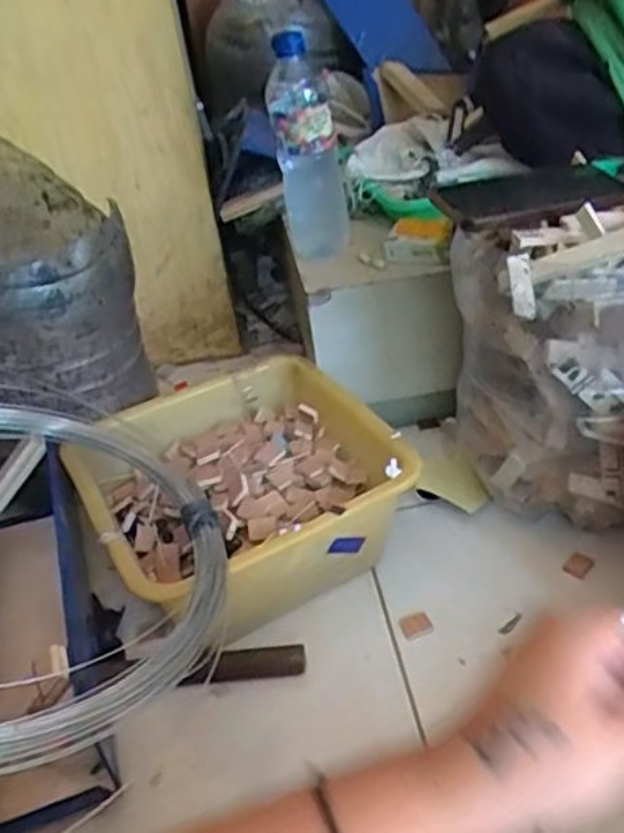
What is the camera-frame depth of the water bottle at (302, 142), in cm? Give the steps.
Opposite edges: (285, 29), (324, 257)
Physical span across the line of sight ≈ 24.6 cm
Apparent span = sqrt((324 - 285)^2 + (257 - 29)^2) = 231 px
Focal length ≈ 780 px
Distance = focal length * physical span / apparent span = 780 * 24.6 / 231 = 83.1 cm
